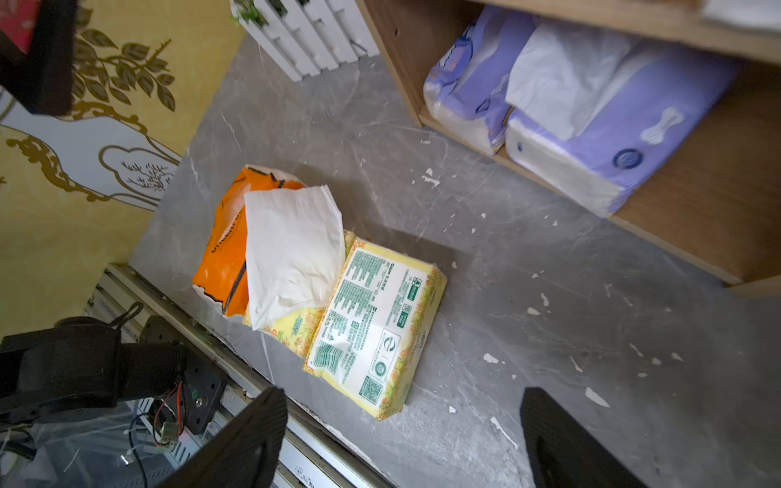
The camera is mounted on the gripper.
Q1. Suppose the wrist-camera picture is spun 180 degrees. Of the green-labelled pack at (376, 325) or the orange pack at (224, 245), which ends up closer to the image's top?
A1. The green-labelled pack.

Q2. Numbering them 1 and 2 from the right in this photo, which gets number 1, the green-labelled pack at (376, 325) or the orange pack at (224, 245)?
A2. The green-labelled pack.

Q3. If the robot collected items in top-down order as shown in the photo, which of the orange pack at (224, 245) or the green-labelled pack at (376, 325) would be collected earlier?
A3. The orange pack.

